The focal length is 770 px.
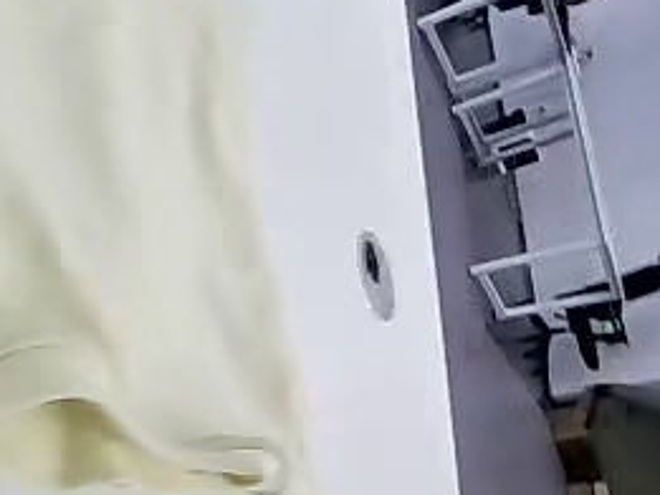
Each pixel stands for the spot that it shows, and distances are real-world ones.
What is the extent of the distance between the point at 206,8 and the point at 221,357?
0.602 ft

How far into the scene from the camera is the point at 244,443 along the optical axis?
284mm

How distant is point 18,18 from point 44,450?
14.7cm

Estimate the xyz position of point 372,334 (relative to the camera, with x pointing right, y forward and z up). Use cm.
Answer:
(2.7, 49.8, -5.6)

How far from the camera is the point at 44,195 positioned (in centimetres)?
23.1

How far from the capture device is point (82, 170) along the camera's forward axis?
25.6cm

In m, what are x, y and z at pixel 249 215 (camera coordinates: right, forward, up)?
(-0.037, 0.354, 0.014)

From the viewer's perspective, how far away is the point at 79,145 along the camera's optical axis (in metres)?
0.262

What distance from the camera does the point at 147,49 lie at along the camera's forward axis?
324 millimetres

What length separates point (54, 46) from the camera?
0.886 feet

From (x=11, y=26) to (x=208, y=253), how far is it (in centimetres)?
11.1

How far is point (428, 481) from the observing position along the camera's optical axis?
51.8 cm

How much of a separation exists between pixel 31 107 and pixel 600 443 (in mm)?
208

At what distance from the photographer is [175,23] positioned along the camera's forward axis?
1.158ft

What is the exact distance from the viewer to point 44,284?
0.215m

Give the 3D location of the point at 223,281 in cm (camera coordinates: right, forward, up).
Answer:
(-4.4, 31.5, -1.4)
